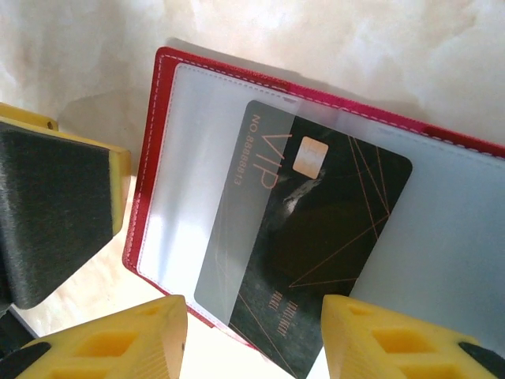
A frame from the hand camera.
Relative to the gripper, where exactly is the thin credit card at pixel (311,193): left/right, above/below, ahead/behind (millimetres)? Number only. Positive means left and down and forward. [-18, -29, +22]
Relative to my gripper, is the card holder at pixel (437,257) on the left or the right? right
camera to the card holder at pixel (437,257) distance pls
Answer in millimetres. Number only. 89
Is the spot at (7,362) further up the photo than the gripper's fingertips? no
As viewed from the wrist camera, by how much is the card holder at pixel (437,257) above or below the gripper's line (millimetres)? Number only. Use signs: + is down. -17
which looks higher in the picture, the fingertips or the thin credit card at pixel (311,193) the thin credit card at pixel (311,193)
